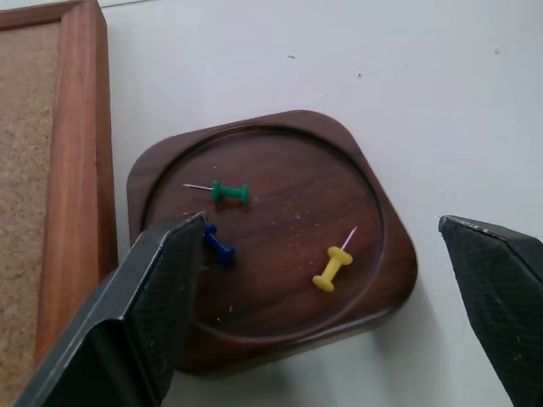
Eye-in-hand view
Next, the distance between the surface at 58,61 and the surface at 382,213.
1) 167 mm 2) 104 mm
1)
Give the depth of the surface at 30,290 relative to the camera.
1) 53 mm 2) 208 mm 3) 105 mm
3)
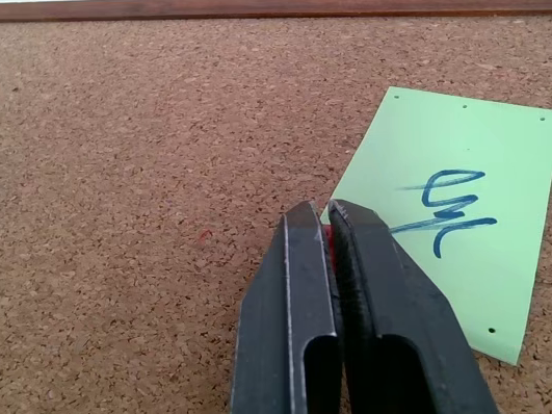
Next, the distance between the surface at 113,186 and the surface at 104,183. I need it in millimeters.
4 mm
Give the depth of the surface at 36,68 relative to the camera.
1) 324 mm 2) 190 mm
2)
